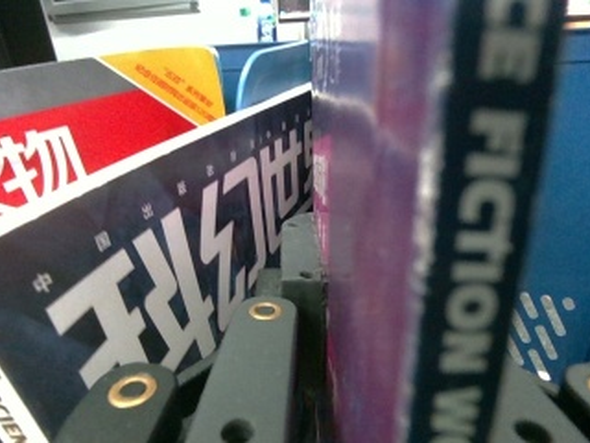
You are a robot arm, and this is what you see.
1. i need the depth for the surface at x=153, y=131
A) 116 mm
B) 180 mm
B
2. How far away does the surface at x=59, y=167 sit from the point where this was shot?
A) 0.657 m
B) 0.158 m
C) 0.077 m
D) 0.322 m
B
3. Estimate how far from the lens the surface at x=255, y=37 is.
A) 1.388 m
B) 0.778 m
A
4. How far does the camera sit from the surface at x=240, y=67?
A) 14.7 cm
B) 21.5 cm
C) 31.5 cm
B
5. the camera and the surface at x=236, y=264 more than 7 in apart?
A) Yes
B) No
B
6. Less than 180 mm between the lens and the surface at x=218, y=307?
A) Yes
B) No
A
